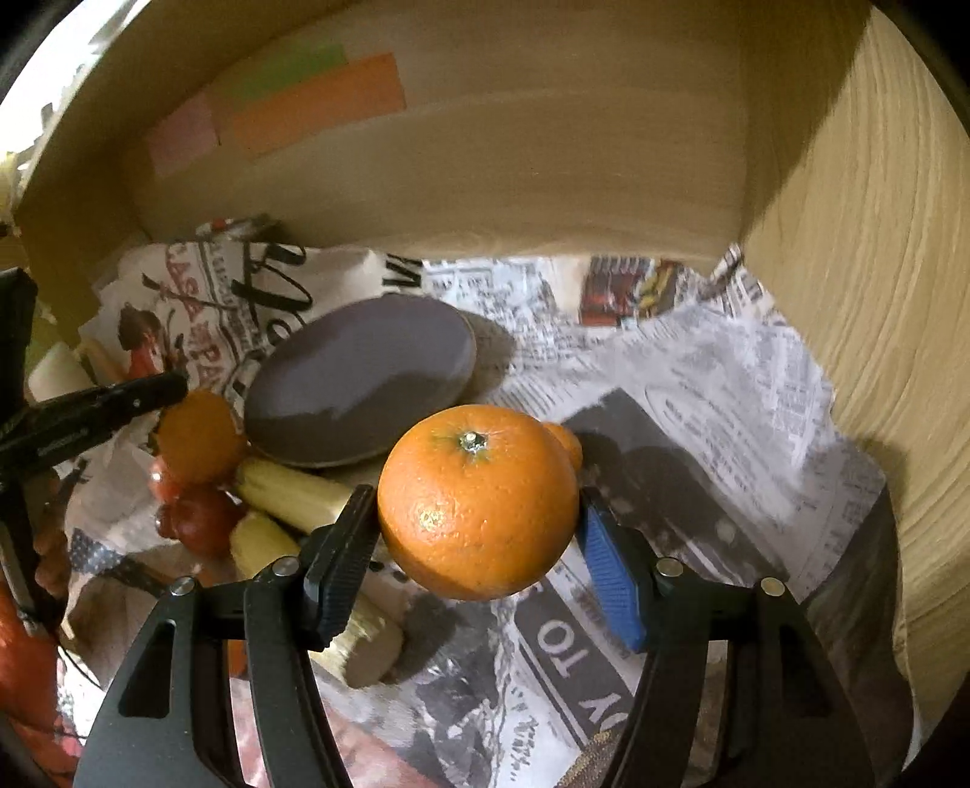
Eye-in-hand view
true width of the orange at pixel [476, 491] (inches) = 2
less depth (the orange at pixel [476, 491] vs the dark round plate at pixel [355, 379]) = orange
